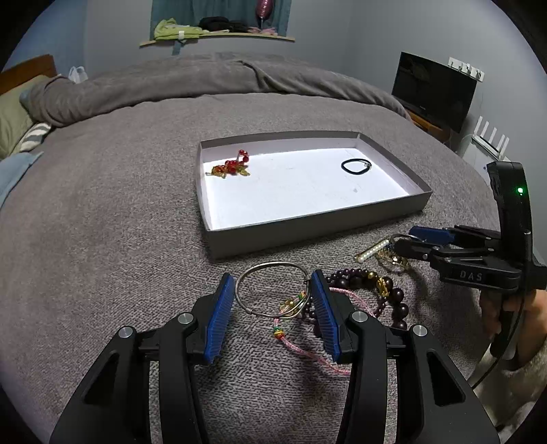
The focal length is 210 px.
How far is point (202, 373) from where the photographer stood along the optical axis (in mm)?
108

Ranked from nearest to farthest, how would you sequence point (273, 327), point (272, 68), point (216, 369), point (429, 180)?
point (216, 369), point (273, 327), point (429, 180), point (272, 68)

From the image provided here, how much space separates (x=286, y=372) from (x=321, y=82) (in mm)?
892

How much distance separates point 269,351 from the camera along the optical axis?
125 mm

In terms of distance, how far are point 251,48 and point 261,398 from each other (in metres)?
2.495

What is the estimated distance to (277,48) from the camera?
1.680 m

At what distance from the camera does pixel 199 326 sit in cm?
7.2

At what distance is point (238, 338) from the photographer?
129 millimetres

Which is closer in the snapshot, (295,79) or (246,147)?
(246,147)

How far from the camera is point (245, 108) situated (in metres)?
0.498

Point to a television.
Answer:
(434, 89)

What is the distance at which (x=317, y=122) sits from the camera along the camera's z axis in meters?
0.461

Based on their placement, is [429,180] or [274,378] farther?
[429,180]

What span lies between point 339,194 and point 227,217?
0.473ft

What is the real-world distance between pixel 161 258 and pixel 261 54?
138.4cm

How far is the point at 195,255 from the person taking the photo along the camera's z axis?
182 mm

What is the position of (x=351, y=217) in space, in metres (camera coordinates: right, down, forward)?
(0.075, -0.007, 0.195)

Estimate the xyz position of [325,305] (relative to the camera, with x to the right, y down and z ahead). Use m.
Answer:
(0.022, 0.034, 0.084)
